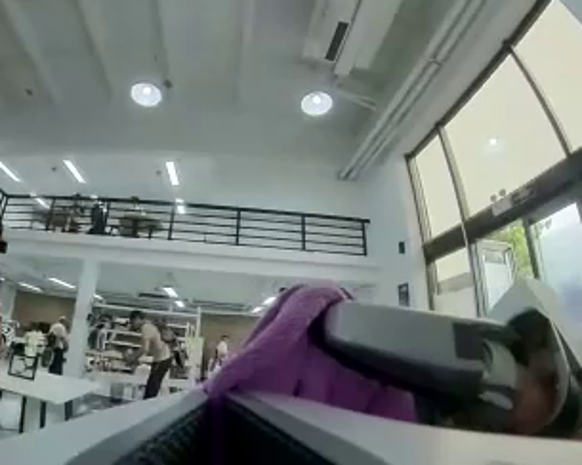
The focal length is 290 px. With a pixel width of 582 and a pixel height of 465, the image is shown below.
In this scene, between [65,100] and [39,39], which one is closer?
[39,39]

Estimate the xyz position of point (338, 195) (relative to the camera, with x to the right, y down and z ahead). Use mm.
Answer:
(1087, -839, 6708)

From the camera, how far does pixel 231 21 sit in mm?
4511

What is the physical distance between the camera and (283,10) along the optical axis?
4.379 metres

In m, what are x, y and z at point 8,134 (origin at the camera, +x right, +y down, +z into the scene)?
(-6.636, -2.622, 4.690)

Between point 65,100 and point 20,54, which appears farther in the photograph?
point 65,100

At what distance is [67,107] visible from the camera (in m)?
5.198

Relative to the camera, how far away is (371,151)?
576.2cm

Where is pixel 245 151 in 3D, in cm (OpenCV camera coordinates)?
(-95.1, -179.2, 619.7)

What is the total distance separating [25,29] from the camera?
3.274 m

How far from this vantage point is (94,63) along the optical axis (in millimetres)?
4523

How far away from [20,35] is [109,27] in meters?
1.793

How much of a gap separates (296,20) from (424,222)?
162.23 inches

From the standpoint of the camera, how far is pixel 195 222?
5.552 meters

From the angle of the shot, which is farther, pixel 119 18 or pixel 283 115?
pixel 283 115

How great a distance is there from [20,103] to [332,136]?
7.560 meters

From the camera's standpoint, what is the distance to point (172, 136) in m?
5.839

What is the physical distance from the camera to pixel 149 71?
5.076m

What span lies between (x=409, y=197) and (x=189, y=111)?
4.882 m

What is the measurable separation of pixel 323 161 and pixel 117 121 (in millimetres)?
4753

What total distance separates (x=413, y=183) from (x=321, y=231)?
2.013 m
